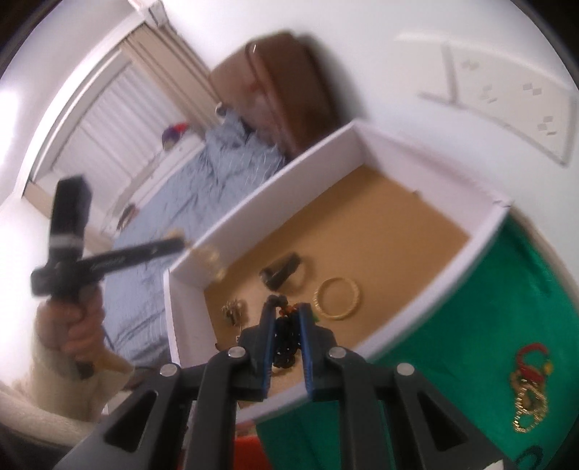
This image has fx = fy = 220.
As for the point at (431,325) and the point at (142,287), the farther away is the point at (142,287).
From where the picture was taken, the point at (148,187) is about 271.7 cm away.
From the lens, the point at (356,122) is about 35.1 cm away.
Of the point at (350,167) and the point at (201,229), the one with the larger depth is the point at (201,229).
The camera sees the point at (291,232) at a depth of 42.2 cm.
